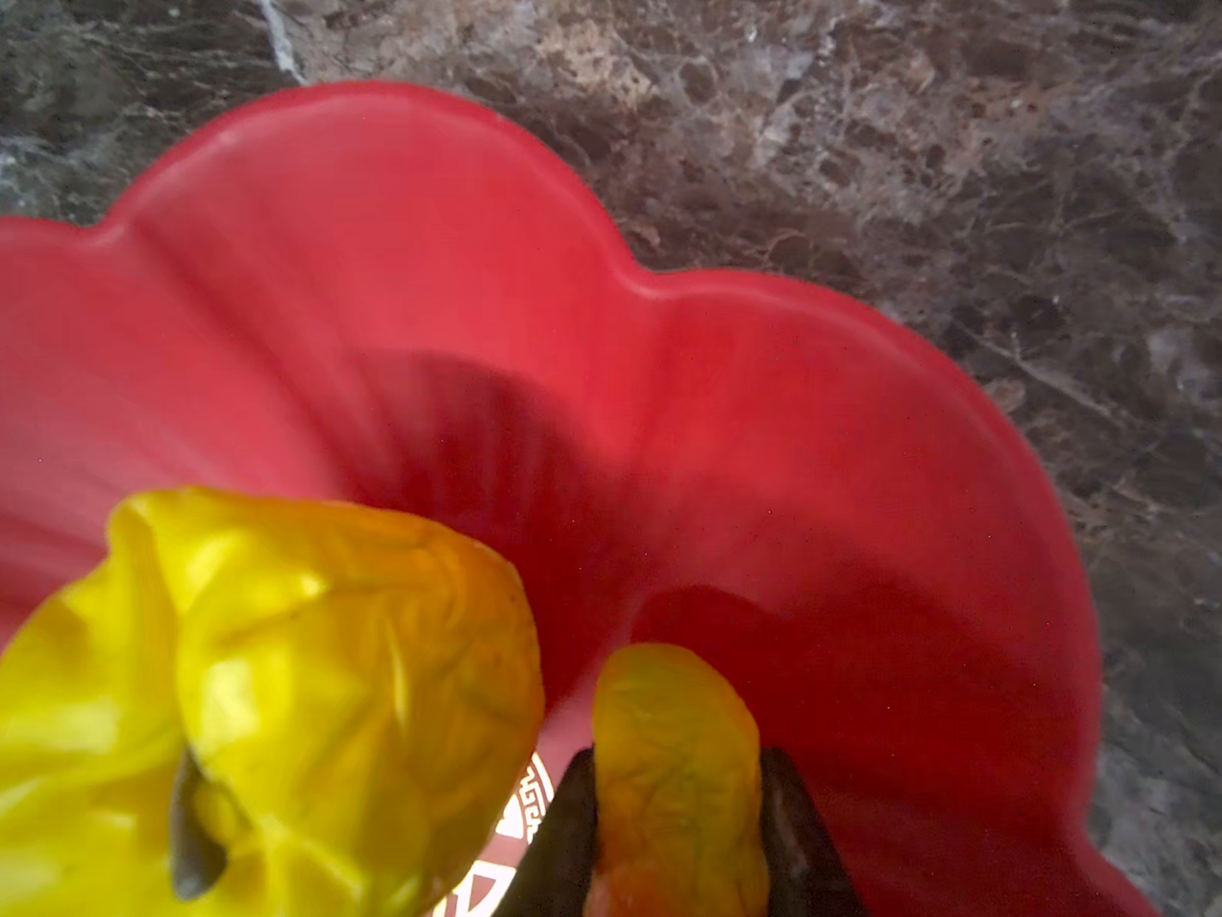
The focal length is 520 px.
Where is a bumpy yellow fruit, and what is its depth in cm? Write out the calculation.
Pixel: (682, 867)
Edge pixels: (596, 785), (760, 785)
Size in pixels = 760 - 596 = 164 px
True size ≈ 2.5 cm
Distance = focal length * true size / size in pixels = 520 * 2.5 / 164 = 7.9 cm
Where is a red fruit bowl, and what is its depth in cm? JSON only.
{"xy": [363, 311], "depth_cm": 9.4}
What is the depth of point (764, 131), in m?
0.123
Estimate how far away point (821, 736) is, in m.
0.094
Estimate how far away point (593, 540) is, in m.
0.109
